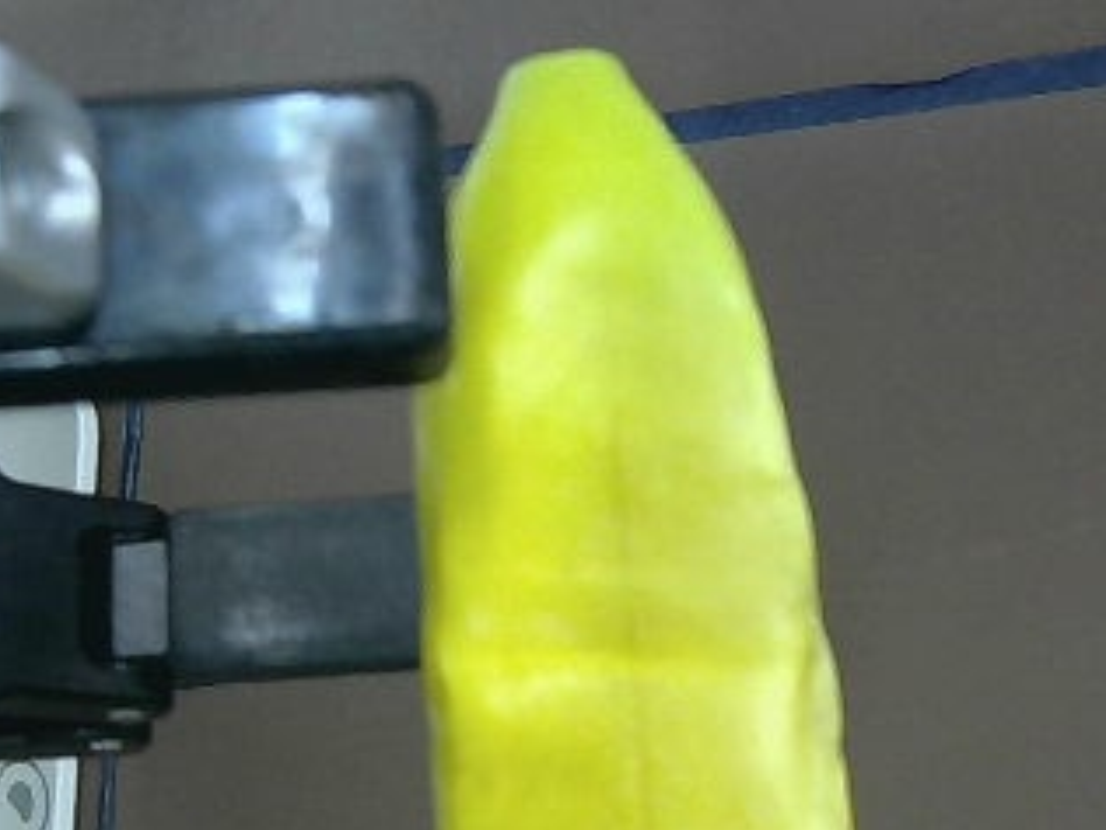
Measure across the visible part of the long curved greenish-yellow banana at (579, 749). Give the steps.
Actual size ≈ 3.1 cm
Opposite edges: (435, 760), (837, 730)
Size in pixels = √((837 − 435)² + (760 − 730)²) = 403 px
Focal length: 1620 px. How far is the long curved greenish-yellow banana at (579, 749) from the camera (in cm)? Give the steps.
Distance = focal length × actual size ÷ size in pixels = 1620 × 3.1 ÷ 403 = 12.5 cm
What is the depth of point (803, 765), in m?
0.12
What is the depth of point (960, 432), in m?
0.42
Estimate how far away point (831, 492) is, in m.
0.44
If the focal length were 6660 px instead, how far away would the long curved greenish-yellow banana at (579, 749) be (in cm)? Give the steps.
Distance = focal length × actual size ÷ size in pixels = 6660 × 3.1 ÷ 403 = 51.2 cm
